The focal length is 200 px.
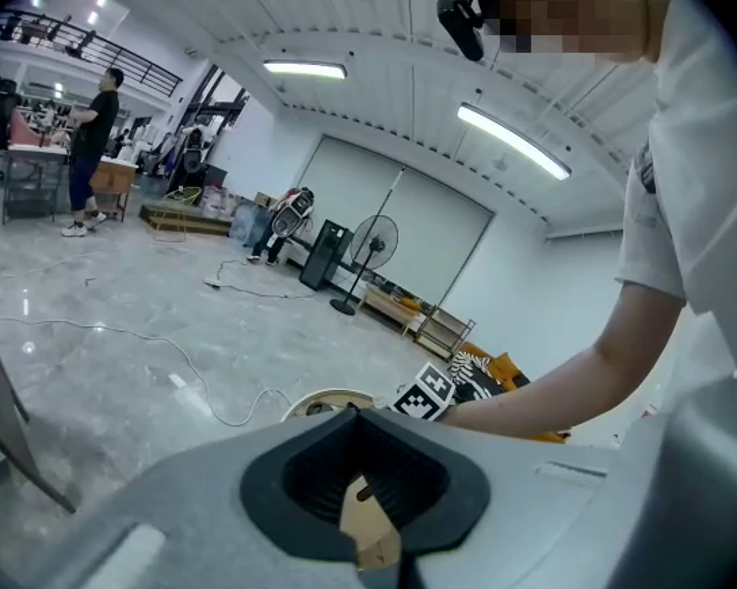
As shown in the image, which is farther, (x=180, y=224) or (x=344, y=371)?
(x=180, y=224)

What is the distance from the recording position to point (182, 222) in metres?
2.45

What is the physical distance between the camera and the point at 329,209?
3875 millimetres

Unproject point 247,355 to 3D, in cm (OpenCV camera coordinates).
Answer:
(-81.9, 40.7, 121.5)

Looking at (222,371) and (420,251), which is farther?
(420,251)

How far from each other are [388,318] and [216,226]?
3704mm

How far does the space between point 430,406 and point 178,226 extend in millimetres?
3858

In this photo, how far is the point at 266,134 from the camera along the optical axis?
3656 mm

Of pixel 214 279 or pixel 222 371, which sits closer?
pixel 222 371

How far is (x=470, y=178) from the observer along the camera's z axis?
10.409 ft

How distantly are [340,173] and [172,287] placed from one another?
3522 mm

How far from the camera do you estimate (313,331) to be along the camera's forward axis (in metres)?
2.00

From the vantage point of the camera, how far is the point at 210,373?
36.36 inches

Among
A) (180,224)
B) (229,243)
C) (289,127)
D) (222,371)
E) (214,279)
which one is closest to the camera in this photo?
(222,371)

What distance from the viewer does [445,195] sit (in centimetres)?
346.9

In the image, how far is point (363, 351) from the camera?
215.6 centimetres

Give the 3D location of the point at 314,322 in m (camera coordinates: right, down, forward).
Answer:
(-0.585, 0.309, 2.175)

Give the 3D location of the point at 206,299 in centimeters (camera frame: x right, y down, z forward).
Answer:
(-139.7, 2.7, 148.1)

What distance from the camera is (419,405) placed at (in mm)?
267

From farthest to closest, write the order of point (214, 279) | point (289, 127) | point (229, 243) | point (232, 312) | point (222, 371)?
1. point (289, 127)
2. point (229, 243)
3. point (214, 279)
4. point (232, 312)
5. point (222, 371)

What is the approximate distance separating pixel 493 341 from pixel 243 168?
6.36 meters

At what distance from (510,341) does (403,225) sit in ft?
9.23

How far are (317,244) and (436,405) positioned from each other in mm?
3088
